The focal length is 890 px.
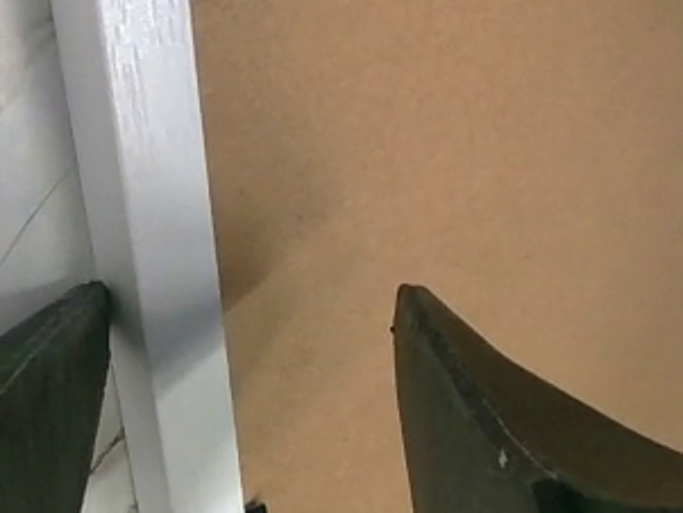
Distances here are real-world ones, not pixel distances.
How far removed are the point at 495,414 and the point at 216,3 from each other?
0.08 m

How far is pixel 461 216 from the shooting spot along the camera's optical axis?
0.656ft

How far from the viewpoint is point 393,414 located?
205mm

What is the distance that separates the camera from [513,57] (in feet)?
0.64

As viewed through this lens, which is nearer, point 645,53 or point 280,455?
point 280,455

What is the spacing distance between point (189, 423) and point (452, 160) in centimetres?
7.9

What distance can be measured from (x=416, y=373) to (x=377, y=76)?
0.07m

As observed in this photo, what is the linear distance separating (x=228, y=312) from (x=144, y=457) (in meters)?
0.03

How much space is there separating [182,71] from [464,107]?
3.00 inches

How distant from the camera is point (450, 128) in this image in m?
0.19

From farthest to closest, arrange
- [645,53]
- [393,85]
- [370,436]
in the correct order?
[645,53], [370,436], [393,85]

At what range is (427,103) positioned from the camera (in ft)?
0.59

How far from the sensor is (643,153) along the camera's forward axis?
9.74 inches

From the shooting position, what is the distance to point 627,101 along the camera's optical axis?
0.23m

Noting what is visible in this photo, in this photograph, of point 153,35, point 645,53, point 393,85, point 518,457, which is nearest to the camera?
point 518,457

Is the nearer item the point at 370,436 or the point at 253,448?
the point at 253,448

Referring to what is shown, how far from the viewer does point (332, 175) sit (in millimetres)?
167

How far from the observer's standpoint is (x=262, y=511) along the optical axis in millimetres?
184

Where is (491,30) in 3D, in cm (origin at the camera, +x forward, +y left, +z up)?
(18.6, -3.1, 4.7)

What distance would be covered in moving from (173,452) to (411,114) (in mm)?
79

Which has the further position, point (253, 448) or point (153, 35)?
point (253, 448)

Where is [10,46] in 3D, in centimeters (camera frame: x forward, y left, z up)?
(12.5, 4.8, 3.1)

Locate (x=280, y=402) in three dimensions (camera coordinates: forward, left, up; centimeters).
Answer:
(17.9, 1.2, -2.9)
